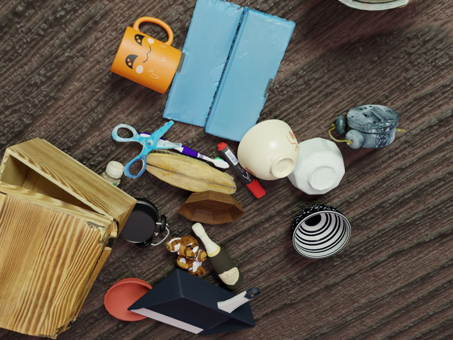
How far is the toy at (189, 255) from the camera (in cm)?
93.3
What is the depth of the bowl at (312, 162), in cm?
85.3
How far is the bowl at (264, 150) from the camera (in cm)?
80.6
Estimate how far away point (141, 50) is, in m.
0.684
